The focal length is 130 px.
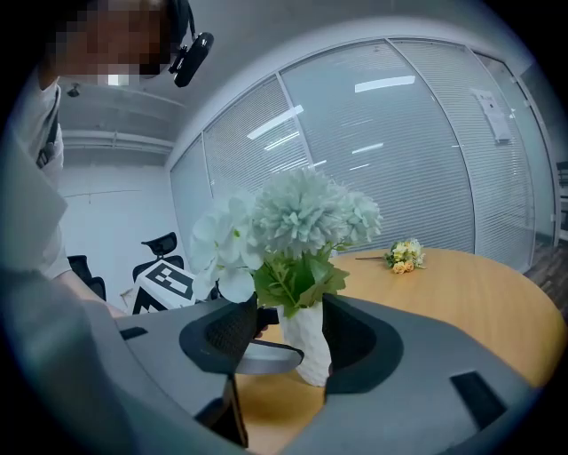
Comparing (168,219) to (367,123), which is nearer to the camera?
(367,123)

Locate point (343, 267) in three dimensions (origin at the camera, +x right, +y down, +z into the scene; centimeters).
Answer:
(27.0, 19.6, 58.9)

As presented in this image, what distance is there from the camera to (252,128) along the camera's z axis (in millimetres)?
1014

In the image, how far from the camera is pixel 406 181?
0.633m

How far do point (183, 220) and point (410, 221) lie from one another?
98.05 inches

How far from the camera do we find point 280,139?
93.3 cm

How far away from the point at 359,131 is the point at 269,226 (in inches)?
39.56

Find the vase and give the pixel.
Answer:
(305, 342)

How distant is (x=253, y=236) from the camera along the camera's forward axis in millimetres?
78

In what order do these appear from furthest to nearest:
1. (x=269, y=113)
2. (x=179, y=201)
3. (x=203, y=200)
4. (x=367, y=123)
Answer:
(x=179, y=201), (x=203, y=200), (x=269, y=113), (x=367, y=123)

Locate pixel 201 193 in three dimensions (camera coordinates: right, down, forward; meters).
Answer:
(-0.999, -0.391, 1.407)

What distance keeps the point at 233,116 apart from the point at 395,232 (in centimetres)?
170.8

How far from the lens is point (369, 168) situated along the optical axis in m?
0.721

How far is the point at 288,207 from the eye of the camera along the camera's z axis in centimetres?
7.9

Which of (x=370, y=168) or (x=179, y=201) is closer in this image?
(x=370, y=168)

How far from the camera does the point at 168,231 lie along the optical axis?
167.1 cm

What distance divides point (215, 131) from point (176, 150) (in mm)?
1025

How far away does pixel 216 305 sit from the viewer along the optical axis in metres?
0.067
